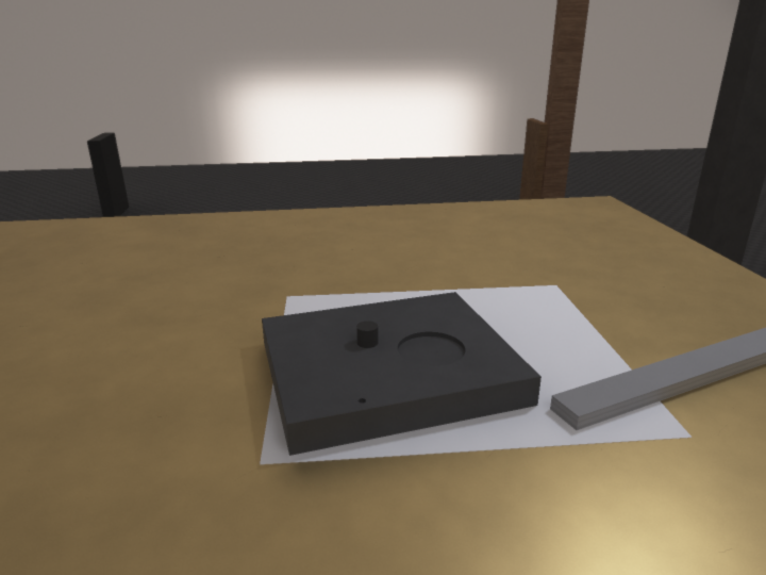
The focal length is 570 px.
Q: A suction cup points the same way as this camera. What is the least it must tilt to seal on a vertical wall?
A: 24°
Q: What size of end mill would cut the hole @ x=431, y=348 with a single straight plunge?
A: 5 centimetres
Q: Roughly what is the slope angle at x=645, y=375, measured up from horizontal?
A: 0°
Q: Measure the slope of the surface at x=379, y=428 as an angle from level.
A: 90°
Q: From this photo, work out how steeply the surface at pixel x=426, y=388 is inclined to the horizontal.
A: 0°
